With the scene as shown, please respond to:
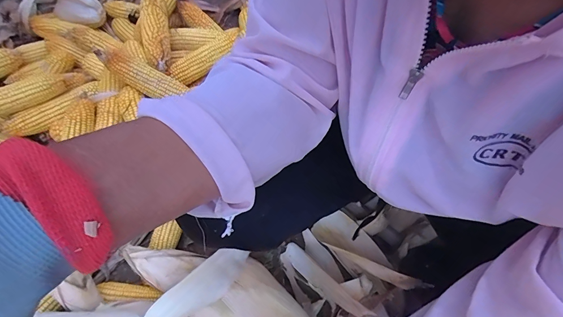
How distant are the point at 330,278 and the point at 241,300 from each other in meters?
0.164

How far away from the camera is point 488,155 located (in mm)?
250

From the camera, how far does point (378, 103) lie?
26.9cm

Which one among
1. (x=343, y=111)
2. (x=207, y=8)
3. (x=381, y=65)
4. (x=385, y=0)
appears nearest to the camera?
(x=385, y=0)

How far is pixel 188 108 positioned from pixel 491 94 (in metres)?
0.197

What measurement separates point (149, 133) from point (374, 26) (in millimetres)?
174

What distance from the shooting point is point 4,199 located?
129 mm

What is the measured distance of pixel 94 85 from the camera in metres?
0.689

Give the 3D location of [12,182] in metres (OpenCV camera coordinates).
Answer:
(-0.114, 0.010, 0.132)

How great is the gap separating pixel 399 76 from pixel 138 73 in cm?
51.9

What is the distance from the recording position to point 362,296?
0.564 m

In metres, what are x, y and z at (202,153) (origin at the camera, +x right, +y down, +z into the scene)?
(-0.049, -0.003, 0.197)

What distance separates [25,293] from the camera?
132 mm

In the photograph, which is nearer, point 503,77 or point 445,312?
point 503,77

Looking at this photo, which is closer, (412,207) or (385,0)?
(385,0)

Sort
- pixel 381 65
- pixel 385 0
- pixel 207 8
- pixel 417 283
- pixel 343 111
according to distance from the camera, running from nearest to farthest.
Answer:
pixel 385 0
pixel 381 65
pixel 343 111
pixel 417 283
pixel 207 8

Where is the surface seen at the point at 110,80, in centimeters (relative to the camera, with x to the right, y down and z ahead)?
(-35.7, -16.2, 65.8)

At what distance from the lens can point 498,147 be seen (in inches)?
9.64

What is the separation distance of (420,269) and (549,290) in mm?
381

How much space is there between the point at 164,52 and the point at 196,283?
468mm

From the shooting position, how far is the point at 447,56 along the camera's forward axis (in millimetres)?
221

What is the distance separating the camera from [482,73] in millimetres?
212

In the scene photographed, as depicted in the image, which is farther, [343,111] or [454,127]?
[343,111]
